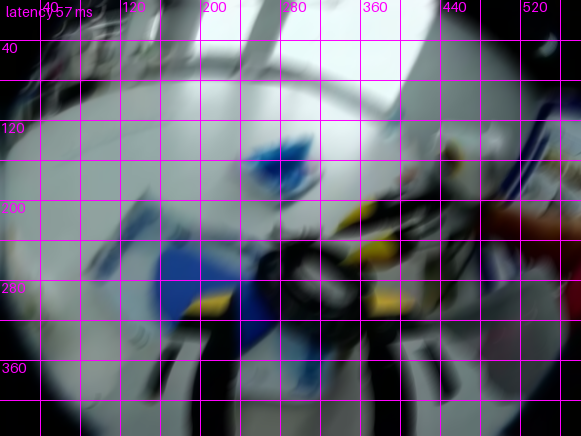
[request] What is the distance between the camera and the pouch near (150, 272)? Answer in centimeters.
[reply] The distance from the camera to the pouch near (150, 272) is 11.9 cm.
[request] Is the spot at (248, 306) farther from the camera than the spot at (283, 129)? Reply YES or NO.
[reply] NO.
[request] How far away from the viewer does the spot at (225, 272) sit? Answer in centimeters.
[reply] Seen from the camera, the spot at (225, 272) lies at a depth of 15.0 cm.
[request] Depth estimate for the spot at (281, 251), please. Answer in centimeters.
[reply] In camera coordinates, the spot at (281, 251) has a depth of 17.6 cm.
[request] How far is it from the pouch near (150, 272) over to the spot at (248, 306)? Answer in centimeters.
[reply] Between the pouch near (150, 272) and the spot at (248, 306), the distance is 8.8 cm.
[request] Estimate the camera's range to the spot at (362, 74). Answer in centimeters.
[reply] The depth of the spot at (362, 74) is 171.1 cm.
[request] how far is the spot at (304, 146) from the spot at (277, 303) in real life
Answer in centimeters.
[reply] A straight line from the spot at (277, 303) to the spot at (304, 146) would be 25.4 cm long.
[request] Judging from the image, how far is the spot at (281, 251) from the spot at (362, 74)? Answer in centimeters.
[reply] The Euclidean distance from the spot at (281, 251) to the spot at (362, 74) measures 236.1 cm.
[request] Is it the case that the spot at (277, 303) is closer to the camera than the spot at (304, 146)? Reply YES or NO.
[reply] YES.
